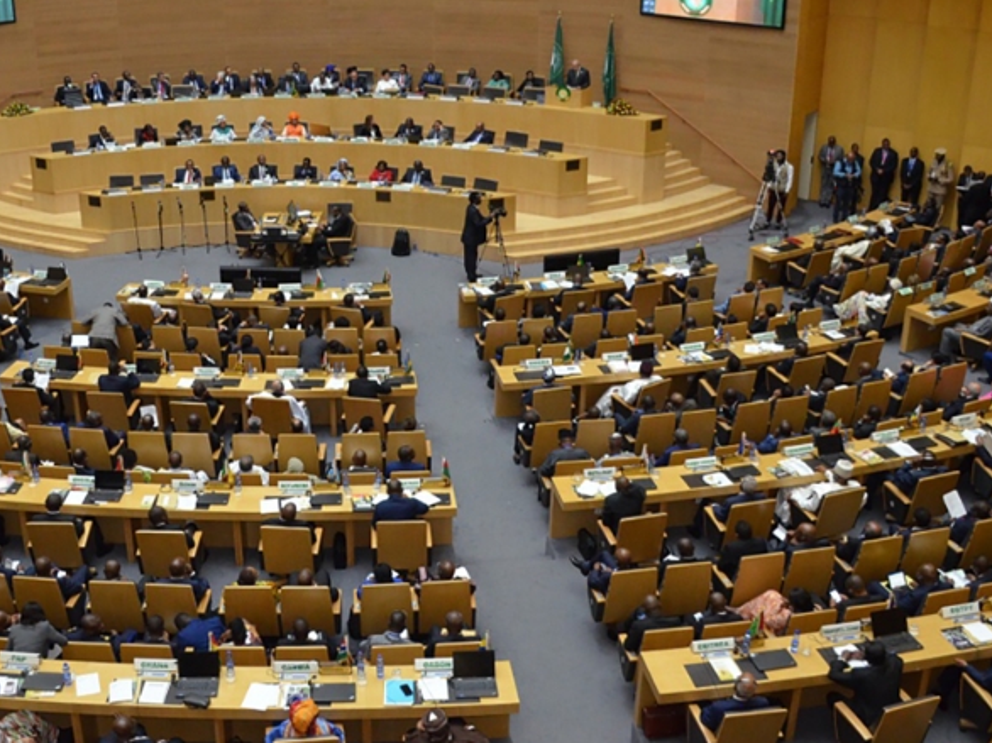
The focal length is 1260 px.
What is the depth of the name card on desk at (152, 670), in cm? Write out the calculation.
Endpoints: (134, 667), (177, 668)
True span ≈ 34.8 cm
Span in the image = √((177 − 134)² + (668 − 667)²) = 43 px
Distance = focal length × true span / span in the image = 1260 × 34.8 / 43 = 1019.7 cm
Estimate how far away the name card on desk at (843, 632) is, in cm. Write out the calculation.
Endpoints: (819, 632), (861, 628)
True span ≈ 34.9 cm
Span in the image = √((861 − 819)² + (632 − 628)²) = 42 px
Distance = focal length × true span / span in the image = 1260 × 34.9 / 42 = 1047.0 cm
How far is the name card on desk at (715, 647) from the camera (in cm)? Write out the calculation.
Endpoints: (691, 649), (736, 646)
True span ≈ 36.1 cm
Span in the image = √((736 − 691)² + (649 − 646)²) = 45 px
Distance = focal length × true span / span in the image = 1260 × 36.1 / 45 = 1010.8 cm
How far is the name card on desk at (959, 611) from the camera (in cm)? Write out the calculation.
Endpoints: (939, 614), (980, 607)
True span ≈ 34.2 cm
Span in the image = √((980 − 939)² + (614 − 607)²) = 42 px
Distance = focal length × true span / span in the image = 1260 × 34.2 / 42 = 1026.0 cm
